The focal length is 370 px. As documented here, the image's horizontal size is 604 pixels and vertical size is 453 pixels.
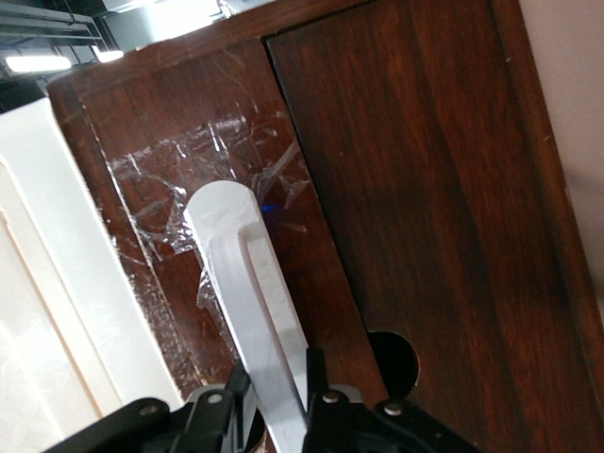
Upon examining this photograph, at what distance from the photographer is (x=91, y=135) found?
15.6 centimetres

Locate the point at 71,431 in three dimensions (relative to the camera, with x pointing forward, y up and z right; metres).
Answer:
(0.184, -0.101, -0.118)

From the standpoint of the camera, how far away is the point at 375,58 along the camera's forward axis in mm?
157

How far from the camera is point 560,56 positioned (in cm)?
15.5

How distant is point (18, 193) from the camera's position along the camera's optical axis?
6.45 inches

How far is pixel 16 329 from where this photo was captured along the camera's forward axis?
0.571 ft

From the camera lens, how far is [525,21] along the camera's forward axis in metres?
0.160

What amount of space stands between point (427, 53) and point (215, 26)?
91 millimetres

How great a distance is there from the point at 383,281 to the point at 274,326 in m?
0.059

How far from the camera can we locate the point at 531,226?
0.177m

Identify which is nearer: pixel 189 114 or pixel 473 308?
pixel 189 114

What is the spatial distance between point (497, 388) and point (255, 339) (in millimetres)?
141

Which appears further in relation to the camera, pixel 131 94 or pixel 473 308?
pixel 473 308

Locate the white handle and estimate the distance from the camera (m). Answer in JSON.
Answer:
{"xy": [240, 274], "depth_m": 0.137}

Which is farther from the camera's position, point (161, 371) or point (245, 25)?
point (161, 371)

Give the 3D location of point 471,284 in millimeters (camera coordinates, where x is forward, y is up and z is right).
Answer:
(181, -26, 83)

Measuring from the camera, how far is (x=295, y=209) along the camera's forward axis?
166 mm

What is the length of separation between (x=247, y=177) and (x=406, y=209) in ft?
0.246
